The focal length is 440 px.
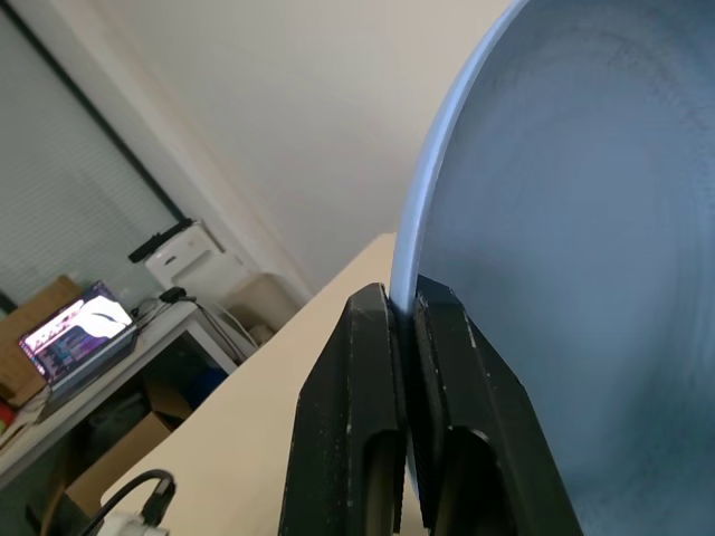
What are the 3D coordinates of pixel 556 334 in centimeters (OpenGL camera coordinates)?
(6.4, -2.1, -13.7)

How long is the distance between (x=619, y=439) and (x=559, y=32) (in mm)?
133

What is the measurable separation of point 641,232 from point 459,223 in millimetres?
88

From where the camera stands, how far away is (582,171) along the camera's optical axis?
0.136 metres

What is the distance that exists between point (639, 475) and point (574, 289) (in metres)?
0.070

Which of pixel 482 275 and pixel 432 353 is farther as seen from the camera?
pixel 482 275

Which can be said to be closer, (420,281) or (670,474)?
(420,281)

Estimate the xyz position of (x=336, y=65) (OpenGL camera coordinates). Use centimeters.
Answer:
(-2.9, 38.9, -84.1)

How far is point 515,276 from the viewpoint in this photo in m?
0.124

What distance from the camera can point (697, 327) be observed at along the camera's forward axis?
0.162 metres

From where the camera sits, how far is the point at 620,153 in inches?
5.71

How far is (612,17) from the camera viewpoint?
12.4 centimetres

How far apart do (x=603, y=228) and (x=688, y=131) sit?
5.2 centimetres

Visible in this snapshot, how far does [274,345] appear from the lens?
69.3 centimetres

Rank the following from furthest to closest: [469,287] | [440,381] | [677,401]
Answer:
[677,401] → [469,287] → [440,381]

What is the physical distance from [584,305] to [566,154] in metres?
0.049

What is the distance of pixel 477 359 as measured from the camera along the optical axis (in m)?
0.068

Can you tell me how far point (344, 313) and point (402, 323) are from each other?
0.036 ft

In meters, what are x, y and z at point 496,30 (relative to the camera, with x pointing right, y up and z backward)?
(0.029, 0.047, -0.087)

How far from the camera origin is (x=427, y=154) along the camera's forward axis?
82 mm

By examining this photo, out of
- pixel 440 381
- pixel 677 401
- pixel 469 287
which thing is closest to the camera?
pixel 440 381

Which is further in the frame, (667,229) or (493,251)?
(667,229)

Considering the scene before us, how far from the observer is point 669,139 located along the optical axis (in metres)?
0.154
